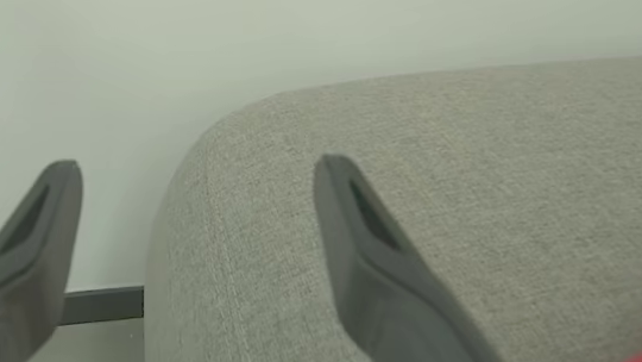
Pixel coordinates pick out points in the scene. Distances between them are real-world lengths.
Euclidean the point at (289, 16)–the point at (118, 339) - 365 mm
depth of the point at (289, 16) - 427 mm
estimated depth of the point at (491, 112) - 311 mm
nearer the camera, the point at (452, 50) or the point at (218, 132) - The point at (218, 132)
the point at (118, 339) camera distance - 578 mm
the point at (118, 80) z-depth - 420 mm
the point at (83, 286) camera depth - 550 mm
